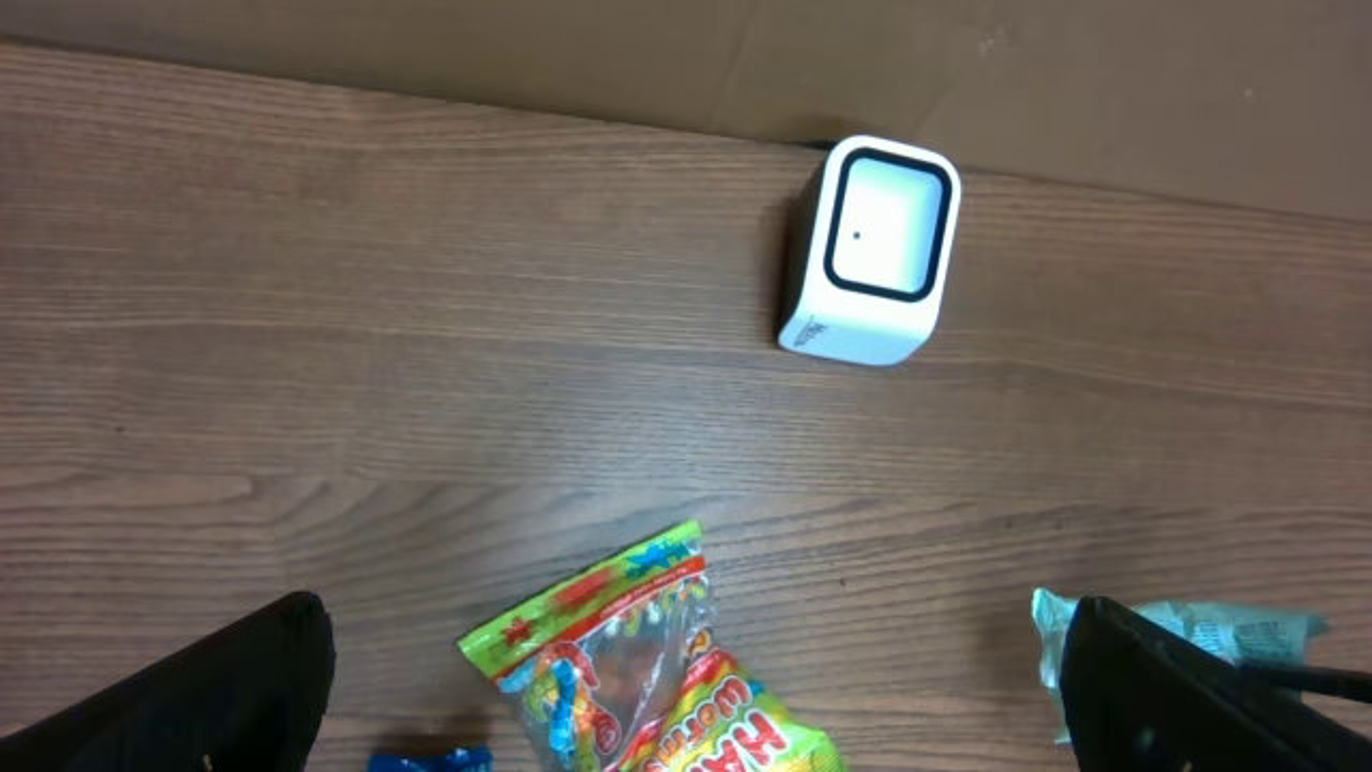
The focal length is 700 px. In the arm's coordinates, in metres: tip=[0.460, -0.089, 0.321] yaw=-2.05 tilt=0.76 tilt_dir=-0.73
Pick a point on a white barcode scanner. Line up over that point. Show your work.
White barcode scanner: pixel (884, 191)
Going straight down, the gripper lands at: (556, 593)
Offset right in the image ≈ 0.175 m
Offset up in the image ≈ 0.233 m
Image right, in the arm's axes = (cos(yaw), sin(yaw)) = (cos(-2.05), sin(-2.05)) = (-0.461, -0.887)
Image up, in the arm's axes = (-sin(yaw), cos(yaw)) = (0.887, -0.461)
Move = offset right * image right + offset up * image up = 0.175 * (-0.461, -0.887) + 0.233 * (0.887, -0.461) = (0.126, -0.263) m
Target = tip + move = (0.460, -0.089) + (0.126, -0.263) = (0.586, -0.352) m
Distance to move = sqrt(0.126^2 + (-0.263)^2) = 0.292 m
Lined up before moving (within 0.02 m)? 0.292 >= 0.02, so no
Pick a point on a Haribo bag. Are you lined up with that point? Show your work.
Haribo bag: pixel (639, 700)
Going straight down, the gripper lands at: (556, 593)
Offset right in the image ≈ 0.044 m
Offset up in the image ≈ -0.052 m
Image right, in the arm's axes = (cos(yaw), sin(yaw)) = (cos(-2.05), sin(-2.05)) = (-0.461, -0.887)
Image up, in the arm's axes = (-sin(yaw), cos(yaw)) = (0.887, -0.461)
Move = offset right * image right + offset up * image up = 0.044 * (-0.461, -0.887) + (-0.052) * (0.887, -0.461) = (-0.066, -0.015) m
Target = tip + move = (0.460, -0.089) + (-0.066, -0.015) = (0.394, -0.104) m
Distance to move = sqrt((-0.066)^2 + (-0.015)^2) = 0.068 m
Lined up (within 0.02 m)? 0.068 >= 0.02, so no
